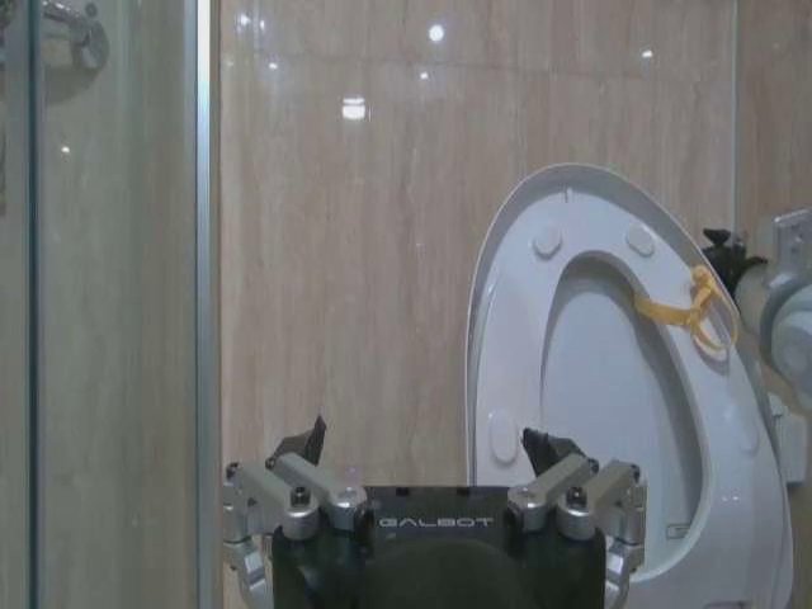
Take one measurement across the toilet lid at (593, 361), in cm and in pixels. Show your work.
True size ≈ 29.8 cm
Opposite edges: (469, 330), (714, 392)
Size in pixels = sqrt((714 - 469)^2 + (392 - 330)^2) = 253 px
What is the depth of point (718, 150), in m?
0.848
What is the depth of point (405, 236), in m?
0.788
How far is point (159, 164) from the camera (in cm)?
69.8
